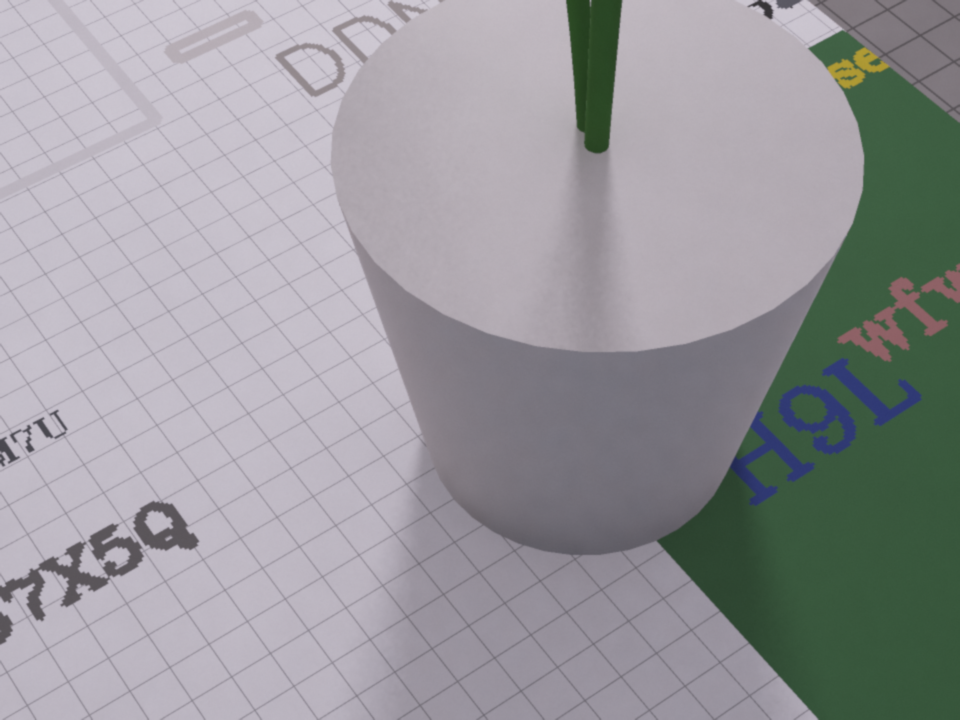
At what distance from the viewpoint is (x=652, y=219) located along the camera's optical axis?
28.7 cm

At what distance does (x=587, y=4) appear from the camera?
0.947ft

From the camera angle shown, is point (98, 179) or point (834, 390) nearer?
point (834, 390)

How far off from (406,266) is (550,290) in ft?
0.08

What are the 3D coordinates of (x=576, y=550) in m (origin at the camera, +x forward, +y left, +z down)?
(0.340, -0.018, 0.036)

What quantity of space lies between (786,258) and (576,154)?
4.0cm

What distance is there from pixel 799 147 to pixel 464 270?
0.06 metres

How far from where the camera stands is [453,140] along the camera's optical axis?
29.9cm

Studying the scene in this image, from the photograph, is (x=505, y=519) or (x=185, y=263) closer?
(x=505, y=519)

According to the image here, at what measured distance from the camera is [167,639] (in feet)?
1.09

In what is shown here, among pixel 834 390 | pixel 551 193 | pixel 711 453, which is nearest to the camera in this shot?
pixel 551 193

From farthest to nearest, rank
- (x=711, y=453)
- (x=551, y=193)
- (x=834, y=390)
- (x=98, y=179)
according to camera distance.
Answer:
1. (x=98, y=179)
2. (x=834, y=390)
3. (x=711, y=453)
4. (x=551, y=193)

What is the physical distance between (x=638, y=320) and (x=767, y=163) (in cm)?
4.0

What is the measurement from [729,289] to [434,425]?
68mm

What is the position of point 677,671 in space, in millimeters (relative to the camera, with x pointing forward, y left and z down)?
(326, -36, 57)

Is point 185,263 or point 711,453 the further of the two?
point 185,263

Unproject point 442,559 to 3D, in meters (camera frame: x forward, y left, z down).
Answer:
(0.341, 0.007, 0.038)

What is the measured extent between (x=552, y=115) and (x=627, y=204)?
24 mm

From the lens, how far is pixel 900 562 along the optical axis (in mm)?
340

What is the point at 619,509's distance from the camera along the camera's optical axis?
0.32 metres

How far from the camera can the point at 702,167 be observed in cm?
29.4

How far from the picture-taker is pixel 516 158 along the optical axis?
0.971 ft

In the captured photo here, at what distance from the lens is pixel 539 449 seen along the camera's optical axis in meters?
0.30
